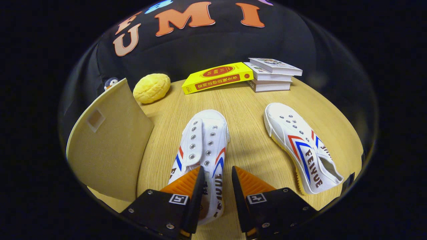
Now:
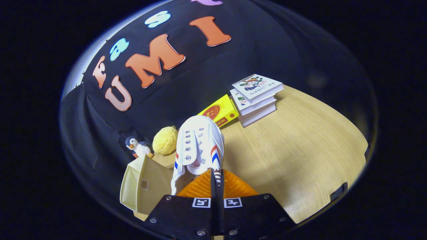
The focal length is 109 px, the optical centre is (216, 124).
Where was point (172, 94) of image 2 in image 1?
[181, 48]
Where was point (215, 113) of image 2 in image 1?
[226, 70]
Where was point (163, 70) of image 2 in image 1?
[187, 26]
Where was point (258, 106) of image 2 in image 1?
[275, 78]
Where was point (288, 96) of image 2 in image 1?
[299, 86]
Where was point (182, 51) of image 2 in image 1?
[215, 18]
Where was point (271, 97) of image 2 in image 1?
[289, 76]
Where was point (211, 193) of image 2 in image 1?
on the gripper
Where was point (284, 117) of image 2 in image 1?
[297, 97]
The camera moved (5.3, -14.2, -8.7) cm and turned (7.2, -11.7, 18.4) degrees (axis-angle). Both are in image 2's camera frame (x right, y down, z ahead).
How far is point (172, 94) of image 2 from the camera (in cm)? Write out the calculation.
In image 1: (181, 48)
Lens distortion: too large to triangulate
Depth ~ 65.9 cm
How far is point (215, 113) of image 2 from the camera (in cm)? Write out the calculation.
In image 1: (226, 70)
Lens distortion: too large to triangulate
Depth ~ 48.3 cm
